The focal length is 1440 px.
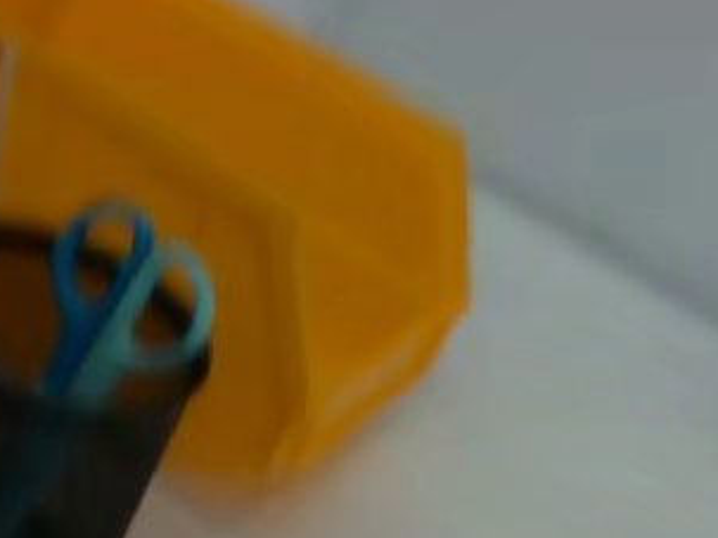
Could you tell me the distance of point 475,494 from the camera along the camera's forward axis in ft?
1.862

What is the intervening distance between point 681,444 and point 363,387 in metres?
0.233

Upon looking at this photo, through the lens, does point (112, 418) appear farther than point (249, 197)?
No

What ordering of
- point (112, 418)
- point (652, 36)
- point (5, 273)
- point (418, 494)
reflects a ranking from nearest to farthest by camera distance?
point (112, 418) → point (5, 273) → point (418, 494) → point (652, 36)

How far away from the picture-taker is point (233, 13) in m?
0.566

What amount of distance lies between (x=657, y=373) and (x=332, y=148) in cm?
25.8

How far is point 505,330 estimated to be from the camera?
0.707 m

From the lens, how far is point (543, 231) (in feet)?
2.749

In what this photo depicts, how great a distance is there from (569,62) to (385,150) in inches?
12.16

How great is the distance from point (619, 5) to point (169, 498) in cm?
44.8

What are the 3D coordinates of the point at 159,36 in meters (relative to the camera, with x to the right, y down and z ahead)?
(-0.080, -0.093, 0.581)

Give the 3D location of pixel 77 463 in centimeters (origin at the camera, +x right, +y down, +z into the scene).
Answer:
(-6.8, 4.7, 34.5)

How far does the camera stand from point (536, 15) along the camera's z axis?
83.4cm

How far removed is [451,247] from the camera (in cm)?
55.6

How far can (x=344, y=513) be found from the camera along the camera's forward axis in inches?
20.46

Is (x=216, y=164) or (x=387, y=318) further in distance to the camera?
(x=387, y=318)

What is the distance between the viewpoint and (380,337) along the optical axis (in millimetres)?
561
